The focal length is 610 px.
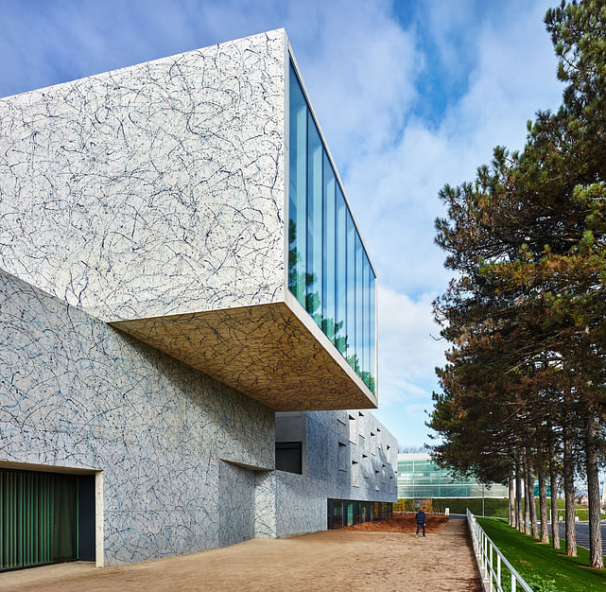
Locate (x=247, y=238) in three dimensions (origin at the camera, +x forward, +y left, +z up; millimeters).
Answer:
(12273, 1122, 1150)

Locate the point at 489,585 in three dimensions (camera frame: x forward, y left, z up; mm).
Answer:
(8915, -2721, -4233)

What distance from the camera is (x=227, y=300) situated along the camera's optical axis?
12.1 m

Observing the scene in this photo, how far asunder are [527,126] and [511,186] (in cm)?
129

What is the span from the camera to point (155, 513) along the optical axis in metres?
13.6

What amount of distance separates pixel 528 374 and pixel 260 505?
10183 millimetres

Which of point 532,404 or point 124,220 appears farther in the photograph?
point 532,404

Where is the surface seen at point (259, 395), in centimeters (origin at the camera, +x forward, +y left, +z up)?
(2014, 143, -329)

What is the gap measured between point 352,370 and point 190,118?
9272 millimetres

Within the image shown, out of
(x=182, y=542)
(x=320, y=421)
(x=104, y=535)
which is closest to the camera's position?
(x=104, y=535)

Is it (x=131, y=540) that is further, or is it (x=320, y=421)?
(x=320, y=421)

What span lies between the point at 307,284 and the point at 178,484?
5.75 metres

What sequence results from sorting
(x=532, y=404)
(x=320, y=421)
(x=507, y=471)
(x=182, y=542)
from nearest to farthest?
(x=182, y=542), (x=532, y=404), (x=320, y=421), (x=507, y=471)

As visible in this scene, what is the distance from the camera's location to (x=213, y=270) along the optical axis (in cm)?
1238

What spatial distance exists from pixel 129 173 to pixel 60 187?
170cm

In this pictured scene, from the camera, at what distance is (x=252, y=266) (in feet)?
40.0

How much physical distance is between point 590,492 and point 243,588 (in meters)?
15.0

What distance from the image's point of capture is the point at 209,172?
41.9 ft

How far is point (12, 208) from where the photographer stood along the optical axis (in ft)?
45.5

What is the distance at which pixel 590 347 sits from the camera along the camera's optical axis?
14.6 meters

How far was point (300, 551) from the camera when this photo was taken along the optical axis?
16146 millimetres

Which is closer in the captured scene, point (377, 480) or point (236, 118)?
point (236, 118)

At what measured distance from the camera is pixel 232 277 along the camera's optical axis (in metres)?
12.3
